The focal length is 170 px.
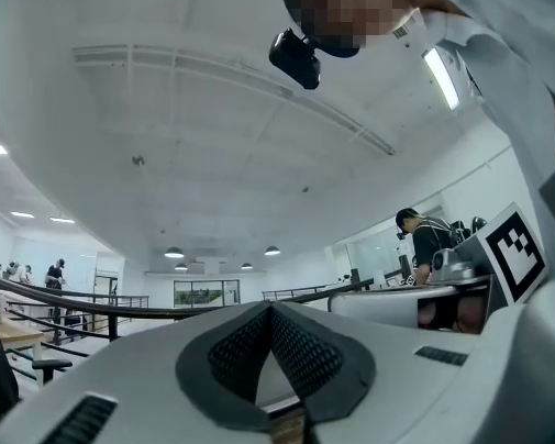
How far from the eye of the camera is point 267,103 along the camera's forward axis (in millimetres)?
2138

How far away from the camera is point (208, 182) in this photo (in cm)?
358.9

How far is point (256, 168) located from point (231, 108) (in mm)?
1463

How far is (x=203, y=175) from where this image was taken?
3339mm

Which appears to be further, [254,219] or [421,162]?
[254,219]

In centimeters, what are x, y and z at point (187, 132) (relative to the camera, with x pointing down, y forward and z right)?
(-148.4, 232.2, -148.9)

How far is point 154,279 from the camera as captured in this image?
606.1 cm

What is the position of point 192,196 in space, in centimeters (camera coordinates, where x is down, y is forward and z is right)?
(-66.0, 393.6, -217.4)

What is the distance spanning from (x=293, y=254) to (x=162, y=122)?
5.699 m

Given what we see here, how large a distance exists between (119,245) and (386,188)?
22.394 ft

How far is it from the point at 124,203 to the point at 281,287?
634.0 centimetres

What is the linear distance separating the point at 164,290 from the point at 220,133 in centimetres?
697.2

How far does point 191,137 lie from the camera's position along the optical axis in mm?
2440

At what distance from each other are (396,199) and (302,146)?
236.1cm

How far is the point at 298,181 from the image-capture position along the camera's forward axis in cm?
407.9

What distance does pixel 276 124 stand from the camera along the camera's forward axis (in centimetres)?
251.0

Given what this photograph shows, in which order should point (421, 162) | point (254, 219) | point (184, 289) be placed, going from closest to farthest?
point (421, 162) < point (254, 219) < point (184, 289)

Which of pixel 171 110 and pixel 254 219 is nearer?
pixel 171 110

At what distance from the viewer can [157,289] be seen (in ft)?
19.495

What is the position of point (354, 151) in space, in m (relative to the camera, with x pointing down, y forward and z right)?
(-1.540, 3.265, 1.686)

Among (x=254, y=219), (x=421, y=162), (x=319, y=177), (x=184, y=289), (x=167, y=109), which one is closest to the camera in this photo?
(x=167, y=109)

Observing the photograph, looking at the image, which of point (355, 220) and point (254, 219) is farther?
point (254, 219)

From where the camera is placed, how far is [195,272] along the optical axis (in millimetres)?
6843
